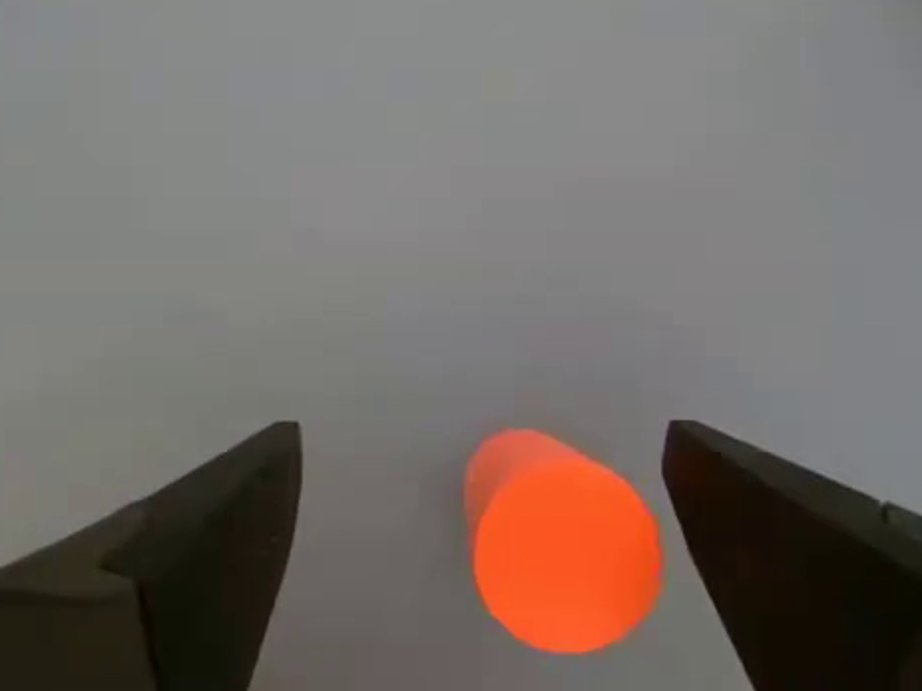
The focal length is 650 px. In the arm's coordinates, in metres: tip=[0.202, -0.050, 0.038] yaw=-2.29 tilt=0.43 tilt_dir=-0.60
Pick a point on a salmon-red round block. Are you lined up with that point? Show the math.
Salmon-red round block: at (564, 542)
Where the gripper would land: (475, 425)
Gap right in the image ≈ 0.011 m
Gap up in the image ≈ -0.012 m
Image right, in the arm's axes = (cos(yaw), sin(yaw)) = (cos(-2.29), sin(-2.29)) = (-0.659, -0.752)
Image up, in the arm's axes = (-sin(yaw), cos(yaw)) = (0.752, -0.659)
Move = gap right × image right + gap up × image up = 0.011 × (-0.659, -0.752) + (-0.012) × (0.752, -0.659) = (-0.016, 0.000) m
Goal = tip + move = (0.202, -0.050) + (-0.016, 0.000) = (0.186, -0.050) m
Length of the move = √((-0.016)² + 0.000²) = 0.016 m
Lined up (within 0.02 m)? 0.016 < 0.02, so yes
